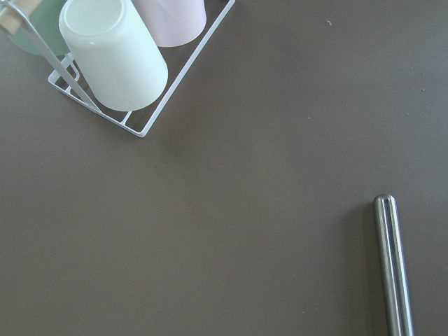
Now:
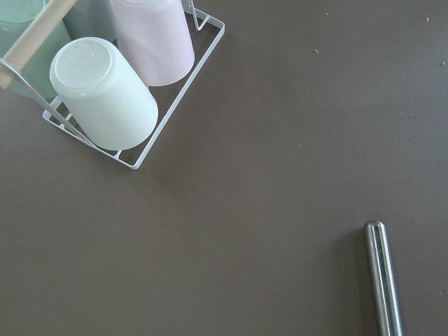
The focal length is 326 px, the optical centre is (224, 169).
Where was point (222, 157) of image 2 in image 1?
[230, 126]
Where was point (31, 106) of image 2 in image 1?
[37, 71]
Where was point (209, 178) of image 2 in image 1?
[217, 147]
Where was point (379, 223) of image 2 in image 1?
[389, 196]
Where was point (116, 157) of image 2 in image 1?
[123, 123]
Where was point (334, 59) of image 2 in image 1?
[347, 31]
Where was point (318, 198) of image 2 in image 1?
[328, 170]
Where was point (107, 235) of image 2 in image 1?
[112, 202]
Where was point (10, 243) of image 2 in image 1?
[13, 207]
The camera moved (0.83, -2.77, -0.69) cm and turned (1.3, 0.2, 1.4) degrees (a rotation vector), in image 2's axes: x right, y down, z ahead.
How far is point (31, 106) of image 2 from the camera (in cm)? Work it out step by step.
Same point in image 1: (37, 71)
Lens distortion: small
Without the rotation = (37, 71) rotated by (-1.3, -0.2, -1.4) degrees = (34, 83)
Parallax in y = 83 - 106 = -23 px
Pixels from centre = 83 - 169 = -86 px
Depth = (focal length · move down - pixels from centre · move ahead) / parallax = (326 · (-2.77) - (-86) · (-0.69)) / (-23) = (-903.02 - 59.34) / (-23) = -962.36 / (-23) = 41.8 cm
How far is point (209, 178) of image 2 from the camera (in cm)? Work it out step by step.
Same point in image 1: (217, 147)
Lens distortion: small
Without the rotation = (217, 147) rotated by (-1.3, -0.2, -1.4) degrees = (215, 155)
Parallax in y = 155 - 178 = -23 px
Pixels from centre = 155 - 169 = -14 px
Depth = (focal length · move down - pixels from centre · move ahead) / parallax = (326 · (-2.77) - (-14) · (-0.69)) / (-23) = (-903.02 - 9.66) / (-23) = -912.68 / (-23) = 39.7 cm
